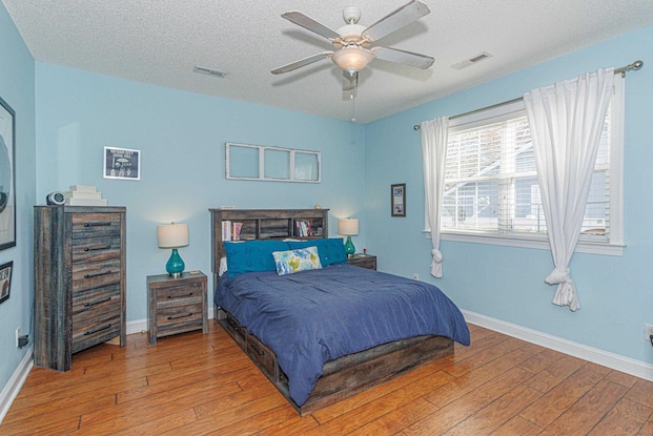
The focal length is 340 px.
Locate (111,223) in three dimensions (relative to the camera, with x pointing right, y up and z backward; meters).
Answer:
(-2.01, -0.05, -3.18)

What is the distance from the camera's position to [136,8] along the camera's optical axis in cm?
238

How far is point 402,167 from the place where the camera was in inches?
188

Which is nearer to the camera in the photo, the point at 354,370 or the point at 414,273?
the point at 354,370

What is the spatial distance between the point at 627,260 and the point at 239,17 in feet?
11.7

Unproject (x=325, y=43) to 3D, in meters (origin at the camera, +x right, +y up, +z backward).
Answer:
(-0.01, 1.44, -2.79)

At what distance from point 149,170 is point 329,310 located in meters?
2.68

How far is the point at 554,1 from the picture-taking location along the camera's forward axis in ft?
7.51

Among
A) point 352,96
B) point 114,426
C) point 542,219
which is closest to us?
point 114,426

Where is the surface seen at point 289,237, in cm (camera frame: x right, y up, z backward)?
(-50, -27, -457)

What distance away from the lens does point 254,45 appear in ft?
9.46

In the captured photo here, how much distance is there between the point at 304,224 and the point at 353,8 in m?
2.98

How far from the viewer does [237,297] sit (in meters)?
3.26

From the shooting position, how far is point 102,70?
341 centimetres

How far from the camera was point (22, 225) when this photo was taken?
2.70m

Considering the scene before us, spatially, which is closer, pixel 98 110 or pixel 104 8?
pixel 104 8

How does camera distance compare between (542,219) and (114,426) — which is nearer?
(114,426)

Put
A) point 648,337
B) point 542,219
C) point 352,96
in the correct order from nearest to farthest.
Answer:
point 648,337 < point 542,219 < point 352,96

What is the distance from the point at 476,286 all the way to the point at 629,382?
152 centimetres

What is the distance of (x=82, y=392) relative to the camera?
245 centimetres

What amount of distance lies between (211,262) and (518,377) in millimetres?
3357

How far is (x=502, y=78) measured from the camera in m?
3.56

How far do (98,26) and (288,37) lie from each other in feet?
4.74
